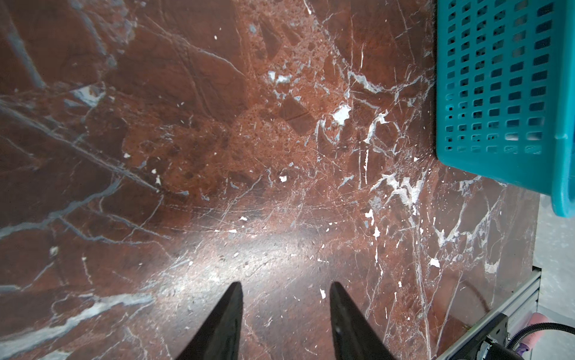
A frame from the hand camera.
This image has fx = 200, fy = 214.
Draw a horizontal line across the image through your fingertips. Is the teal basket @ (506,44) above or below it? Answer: Above.
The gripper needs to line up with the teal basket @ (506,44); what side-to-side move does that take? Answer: Right: 20.1 centimetres.
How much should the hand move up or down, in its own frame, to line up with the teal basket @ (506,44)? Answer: Up: 10.8 centimetres.
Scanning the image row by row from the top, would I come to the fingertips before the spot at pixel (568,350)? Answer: Yes.
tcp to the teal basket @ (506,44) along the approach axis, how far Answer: 14.9 centimetres.
